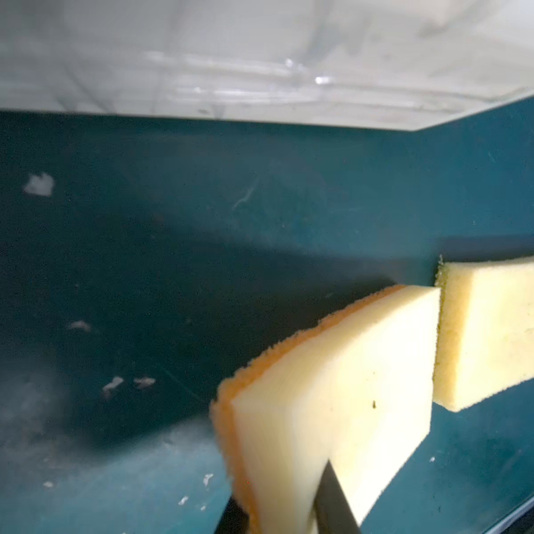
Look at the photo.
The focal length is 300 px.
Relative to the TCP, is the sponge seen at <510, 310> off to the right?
Yes
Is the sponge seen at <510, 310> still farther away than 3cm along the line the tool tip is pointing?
Yes
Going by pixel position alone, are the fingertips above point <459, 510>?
Yes
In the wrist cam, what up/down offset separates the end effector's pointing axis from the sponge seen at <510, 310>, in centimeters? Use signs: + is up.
1.0
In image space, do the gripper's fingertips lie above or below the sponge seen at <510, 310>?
Below
